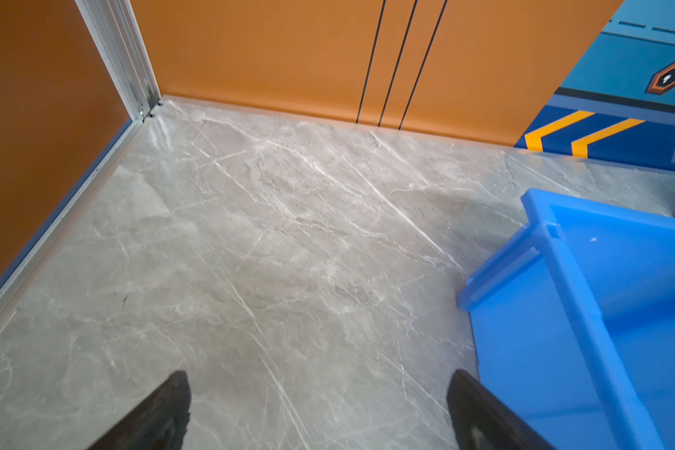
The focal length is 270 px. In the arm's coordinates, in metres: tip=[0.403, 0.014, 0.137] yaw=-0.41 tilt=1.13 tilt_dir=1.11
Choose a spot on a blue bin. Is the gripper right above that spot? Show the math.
Blue bin: pixel (588, 301)
Where the gripper would land: (299, 423)
Offset right in the image ≈ 0.143 m
Offset up in the image ≈ 0.042 m
Image right, in the arm's axes = (cos(yaw), sin(yaw)) = (cos(-0.41), sin(-0.41)) = (0.917, -0.399)
Image up, in the arm's axes = (-sin(yaw), cos(yaw)) = (0.399, 0.917)
Move = offset right * image right + offset up * image up = 0.143 * (0.917, -0.399) + 0.042 * (0.399, 0.917) = (0.148, -0.019) m
New position = tip + move = (0.403, 0.014) + (0.148, -0.019) = (0.551, -0.005) m
Length of the move = sqrt(0.148^2 + (-0.019)^2) = 0.149 m
Lined up (within 0.02 m)? 0.149 >= 0.02, so no
